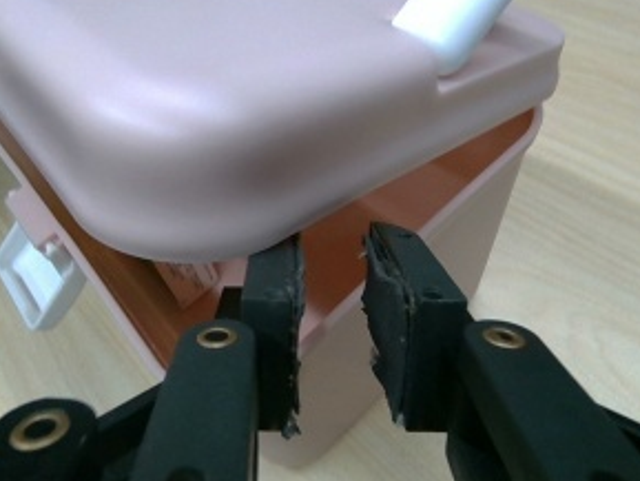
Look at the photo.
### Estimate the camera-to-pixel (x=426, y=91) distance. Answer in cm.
Around 10.5 cm.

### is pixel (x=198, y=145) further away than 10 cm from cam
no

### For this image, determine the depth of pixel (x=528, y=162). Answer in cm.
Maybe 31.9 cm.

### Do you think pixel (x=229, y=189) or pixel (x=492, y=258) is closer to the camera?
The nearer one is pixel (x=229, y=189).

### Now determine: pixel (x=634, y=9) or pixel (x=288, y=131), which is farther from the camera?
Pixel (x=634, y=9) is further.

